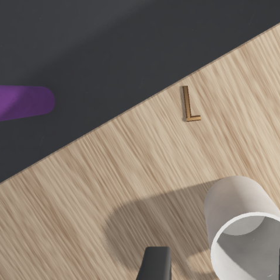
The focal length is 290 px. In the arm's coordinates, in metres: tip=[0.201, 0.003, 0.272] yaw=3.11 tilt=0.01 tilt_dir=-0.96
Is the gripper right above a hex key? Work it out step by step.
Hex key: pixel (188, 106)
Going straight down, the gripper lands at: (197, 135)
Gap right in the image ~ -0.009 m
Gap up in the image ~ 0.035 m
Image right, in the arm's axes = (cos(yaw), sin(yaw)) = (cos(3.11), sin(3.11)) = (-1.000, 0.032)
Image up, in the arm's axes = (-sin(yaw), cos(yaw)) = (-0.032, -1.000)
Move = gap right * image right + gap up * image up = -0.009 * (-1.000, 0.032) + 0.035 * (-0.032, -1.000) = (0.008, -0.035) m
Goal = tip + move = (0.201, 0.003) + (0.008, -0.035) = (0.209, -0.032) m
Distance to move = sqrt(0.008**2 + (-0.035)**2) = 0.036 m
Lined up (within 0.02 m)? 0.036 >= 0.02, so no
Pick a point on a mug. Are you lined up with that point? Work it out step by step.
Mug: pixel (246, 235)
Going straight down, the gripper lands at: (197, 135)
Gap right in the image ~ 0.057 m
Gap up in the image ~ -0.122 m
Image right, in the arm's axes = (cos(yaw), sin(yaw)) = (cos(3.11), sin(3.11)) = (-1.000, 0.032)
Image up, in the arm's axes = (-sin(yaw), cos(yaw)) = (-0.032, -1.000)
Move = gap right * image right + gap up * image up = 0.057 * (-1.000, 0.032) + (-0.122) * (-0.032, -1.000) = (-0.053, 0.124) m
Goal = tip + move = (0.201, 0.003) + (-0.053, 0.124) = (0.148, 0.127) m
Distance to move = sqrt((-0.053)**2 + 0.124**2) = 0.135 m
Lined up (within 0.02 m)? 0.135 >= 0.02, so no
